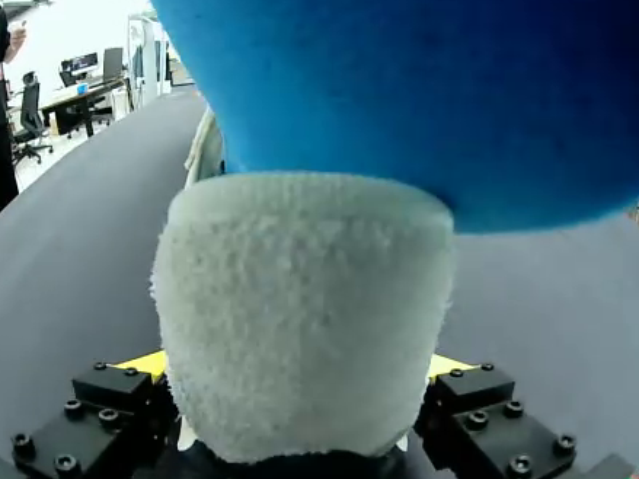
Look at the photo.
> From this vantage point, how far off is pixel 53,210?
about 0.229 m
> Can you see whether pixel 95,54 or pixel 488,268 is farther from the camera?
pixel 95,54
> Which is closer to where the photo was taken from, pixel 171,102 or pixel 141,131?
pixel 141,131
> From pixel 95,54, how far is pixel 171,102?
about 4.783 m
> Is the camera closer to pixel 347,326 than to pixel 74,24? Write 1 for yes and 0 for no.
1
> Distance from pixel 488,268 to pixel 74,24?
about 5.694 m
